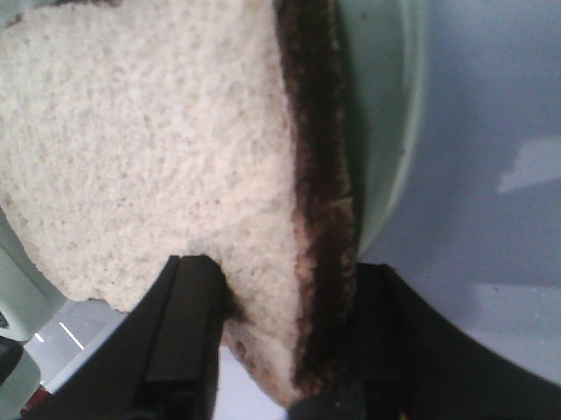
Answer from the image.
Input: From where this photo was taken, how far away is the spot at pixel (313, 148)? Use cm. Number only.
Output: 8.1
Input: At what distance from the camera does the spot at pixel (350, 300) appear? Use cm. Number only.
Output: 9.3
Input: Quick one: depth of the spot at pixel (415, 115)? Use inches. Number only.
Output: 3.8
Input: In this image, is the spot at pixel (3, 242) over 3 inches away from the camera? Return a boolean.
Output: true
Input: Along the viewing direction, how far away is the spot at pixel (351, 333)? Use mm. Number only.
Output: 86
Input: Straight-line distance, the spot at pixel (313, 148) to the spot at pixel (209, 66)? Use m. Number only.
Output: 0.027
